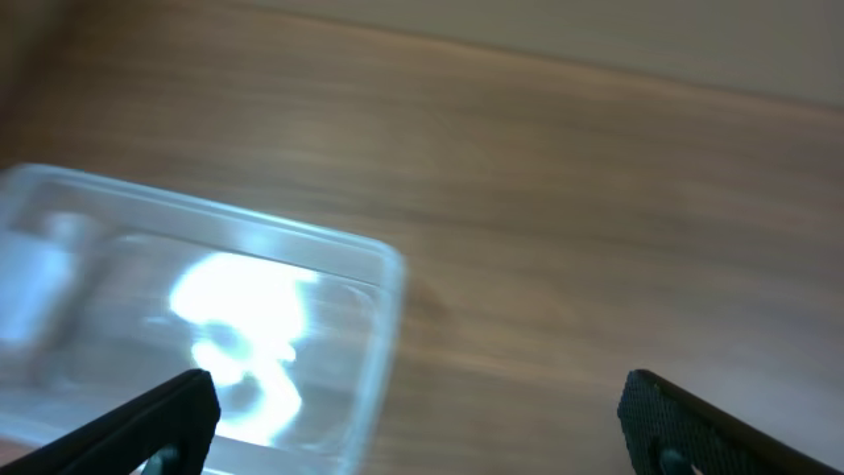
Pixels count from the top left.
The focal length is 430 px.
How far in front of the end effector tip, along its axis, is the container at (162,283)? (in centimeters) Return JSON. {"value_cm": 27.4}
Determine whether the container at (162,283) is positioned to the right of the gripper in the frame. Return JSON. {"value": false}
